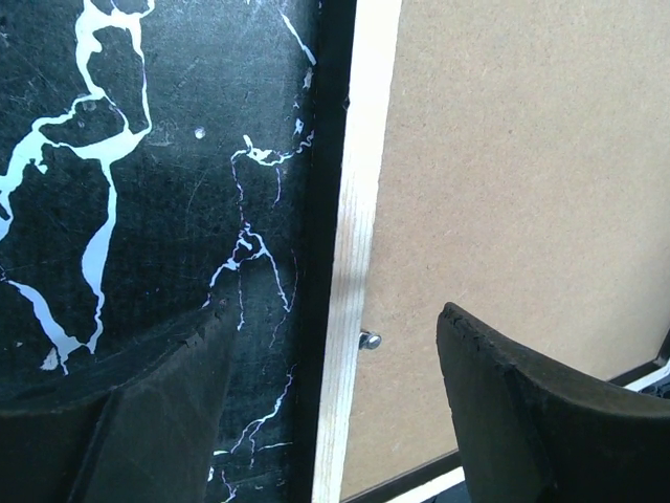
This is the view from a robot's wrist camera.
- What is the distance between the camera and the brown backing board near (577, 112)? [cm] Digits only.
= 19.6
- Camera view: the brown backing board near (577, 112) left or right of the gripper?
= right
